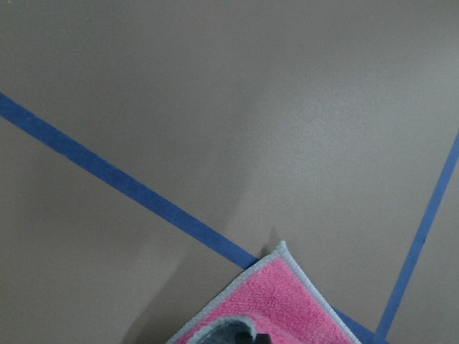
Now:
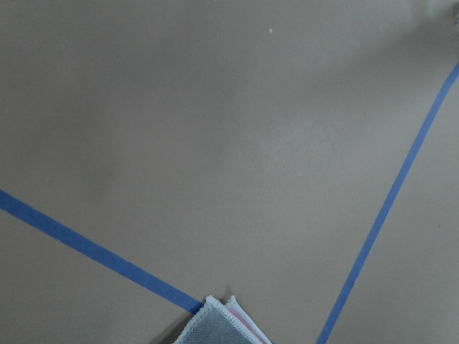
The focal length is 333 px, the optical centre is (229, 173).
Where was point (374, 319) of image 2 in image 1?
[453, 283]
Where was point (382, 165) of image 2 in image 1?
[448, 99]
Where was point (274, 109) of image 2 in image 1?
[320, 25]
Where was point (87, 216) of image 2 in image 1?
[107, 135]
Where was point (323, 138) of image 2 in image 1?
[379, 63]
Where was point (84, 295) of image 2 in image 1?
[103, 231]
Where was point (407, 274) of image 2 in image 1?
out of view
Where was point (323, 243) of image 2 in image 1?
[386, 186]
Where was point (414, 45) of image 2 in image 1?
out of view
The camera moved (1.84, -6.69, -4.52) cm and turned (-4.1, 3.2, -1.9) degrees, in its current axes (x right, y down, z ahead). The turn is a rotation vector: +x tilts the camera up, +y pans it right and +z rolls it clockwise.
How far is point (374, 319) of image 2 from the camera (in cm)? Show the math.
In image 1: (453, 283)
Lens distortion: small
Without the rotation = (453, 283) rotated by (4.1, -3.2, 1.9) degrees = (420, 260)
Parallax in y = 260 - 319 = -59 px
Pixels from centre = 260 - 173 = 87 px
Depth = (focal length * move down - pixels from centre * move ahead) / parallax = (333 * (-6.69) - 87 * (-4.52)) / (-59) = (-2227.77 - (-393.24)) / (-59) = -1834.53 / (-59) = 31.1 cm
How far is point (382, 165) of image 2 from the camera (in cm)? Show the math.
In image 1: (448, 99)
Lens distortion: small
Without the rotation = (448, 99) rotated by (4.1, -3.2, 1.9) degrees = (428, 84)
Parallax in y = 84 - 165 = -81 px
Pixels from centre = 84 - 173 = -89 px
Depth = (focal length * move down - pixels from centre * move ahead) / parallax = (333 * (-6.69) - (-89) * (-4.52)) / (-81) = (-2227.77 - 402.28) / (-81) = -2630.05 / (-81) = 32.5 cm
